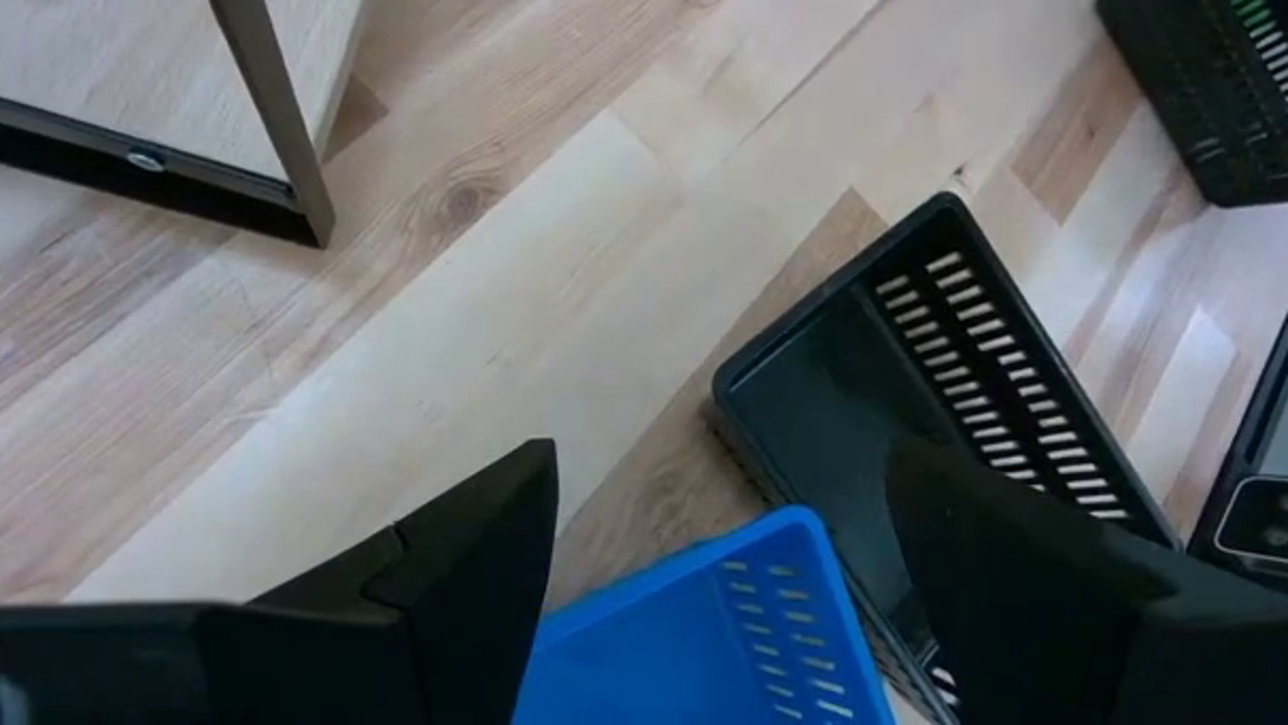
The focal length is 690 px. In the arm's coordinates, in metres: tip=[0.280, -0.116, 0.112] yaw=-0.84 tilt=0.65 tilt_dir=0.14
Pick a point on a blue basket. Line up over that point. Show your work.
Blue basket: at (717, 641)
Spot straight below the gripper: (547, 472)
Gap right in the image: about 0.058 m
Gap up in the image: about -0.055 m
Image right, in the arm's axes = (cos(yaw), sin(yaw)) = (cos(-0.84), sin(-0.84)) = (0.667, -0.745)
Image up, in the arm's axes = (-sin(yaw), cos(yaw)) = (0.745, 0.667)
Move = gap right * image right + gap up * image up = 0.058 * (0.667, -0.745) + (-0.055) * (0.745, 0.667) = (-0.002, -0.080) m
Target = tip + move = (0.280, -0.116) + (-0.002, -0.080) = (0.278, -0.196) m
Distance to move = sqrt((-0.002)^2 + (-0.080)^2) = 0.080 m
Lined up already (within 0.02 m)? 0.080 >= 0.02, so no
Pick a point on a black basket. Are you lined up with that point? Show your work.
Black basket: at (1216, 22)
Spot straight below the gripper: (547, 472)
Gap right in the image: about 0.293 m
Gap up in the image: about 0.202 m
Image right, in the arm's axes = (cos(yaw), sin(yaw)) = (cos(-0.84), sin(-0.84)) = (0.667, -0.745)
Image up, in the arm's axes = (-sin(yaw), cos(yaw)) = (0.745, 0.667)
Move = gap right * image right + gap up * image up = 0.293 * (0.667, -0.745) + 0.202 * (0.745, 0.667) = (0.346, -0.084) m
Target = tip + move = (0.280, -0.116) + (0.346, -0.084) = (0.626, -0.200) m
Distance to move = sqrt(0.346^2 + (-0.084)^2) = 0.356 m
Lined up (within 0.02 m)? 0.356 >= 0.02, so no
